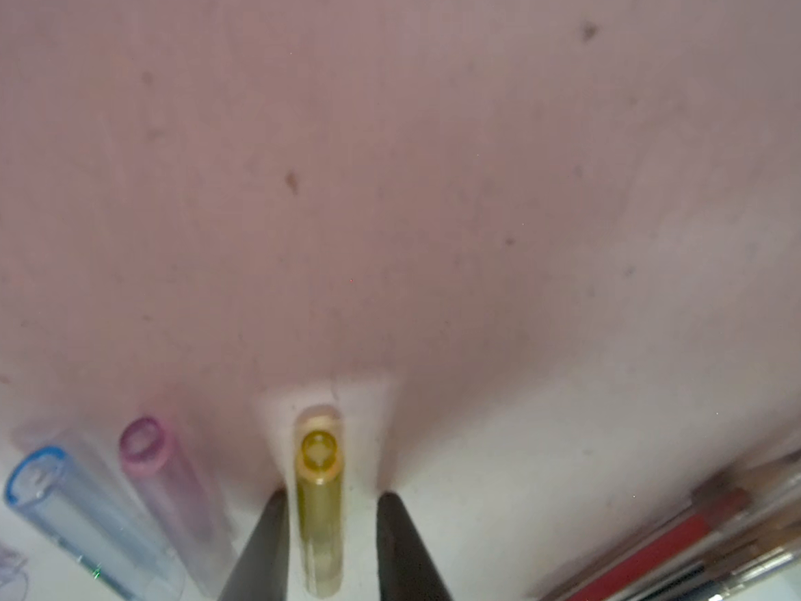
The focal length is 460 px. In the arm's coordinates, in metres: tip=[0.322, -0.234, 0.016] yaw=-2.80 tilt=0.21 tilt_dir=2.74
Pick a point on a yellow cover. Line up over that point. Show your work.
Yellow cover: at (319, 548)
Going straight down, the gripper lands at: (333, 521)
Error right in the image: about -0.004 m
Error up in the image: about -0.004 m
Image right, in the arm's axes = (cos(yaw), sin(yaw)) = (cos(-2.80), sin(-2.80)) = (-0.942, -0.335)
Image up, in the arm's axes = (-sin(yaw), cos(yaw)) = (0.335, -0.942)
Move = error right * image right + error up * image up = -0.004 * (-0.942, -0.335) + (-0.004) * (0.335, -0.942) = (0.002, 0.005) m
Goal = tip + move = (0.322, -0.234) + (0.002, 0.005) = (0.324, -0.229) m
Distance to move = sqrt(0.002^2 + 0.005^2) = 0.005 m
Already lined up (within 0.02 m)? 0.005 < 0.02, so yes
